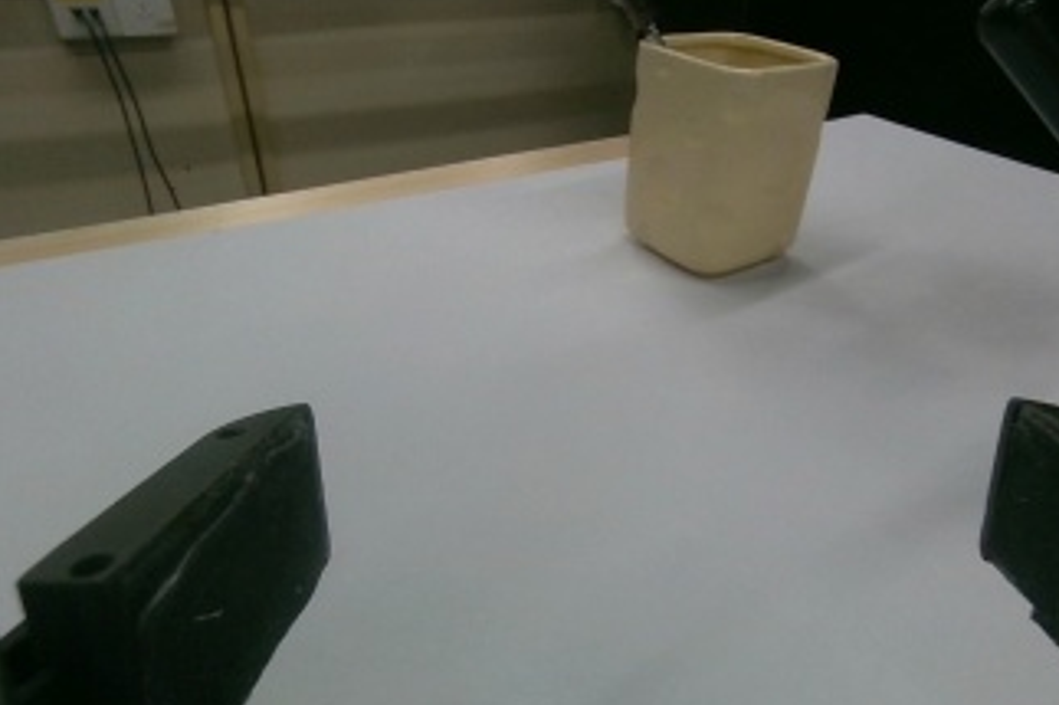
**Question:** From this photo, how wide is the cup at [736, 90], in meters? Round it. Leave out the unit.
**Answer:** 0.10

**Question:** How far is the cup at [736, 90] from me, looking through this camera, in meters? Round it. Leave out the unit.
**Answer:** 0.33

